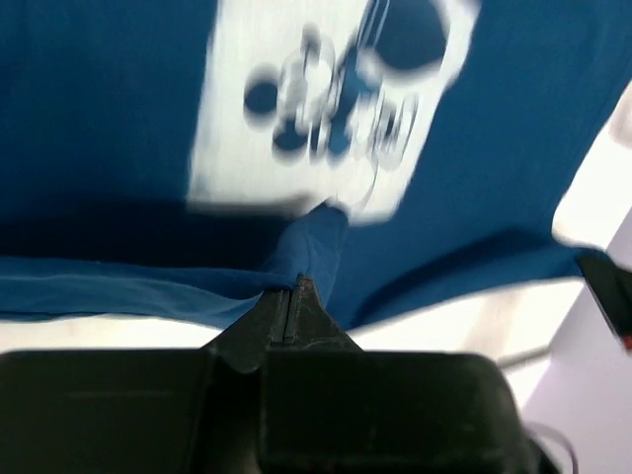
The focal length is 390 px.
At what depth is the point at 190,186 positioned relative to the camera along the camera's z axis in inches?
9.53

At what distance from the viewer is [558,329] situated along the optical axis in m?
0.730

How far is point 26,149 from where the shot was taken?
0.624 ft

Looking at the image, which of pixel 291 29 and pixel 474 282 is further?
pixel 474 282

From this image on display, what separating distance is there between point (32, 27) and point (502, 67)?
0.330 meters

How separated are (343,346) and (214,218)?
7.78 inches

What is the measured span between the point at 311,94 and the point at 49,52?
0.479 ft

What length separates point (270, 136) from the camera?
0.255 meters

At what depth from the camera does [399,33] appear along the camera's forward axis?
0.266 metres

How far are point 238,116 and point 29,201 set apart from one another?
0.409 ft

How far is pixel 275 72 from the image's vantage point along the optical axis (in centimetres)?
23.7

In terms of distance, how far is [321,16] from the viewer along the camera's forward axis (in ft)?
0.778

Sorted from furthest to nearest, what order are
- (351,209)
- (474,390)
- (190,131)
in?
1. (351,209)
2. (190,131)
3. (474,390)

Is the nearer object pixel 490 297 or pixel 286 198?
pixel 286 198

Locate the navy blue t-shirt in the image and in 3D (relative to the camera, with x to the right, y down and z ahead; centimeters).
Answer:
(100, 118), at (-11.1, -6.3, 20.0)

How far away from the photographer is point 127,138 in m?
0.211

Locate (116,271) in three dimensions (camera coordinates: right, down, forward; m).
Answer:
(-0.109, 0.018, 0.212)

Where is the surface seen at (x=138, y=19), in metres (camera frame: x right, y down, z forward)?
(-0.086, -0.108, 0.187)
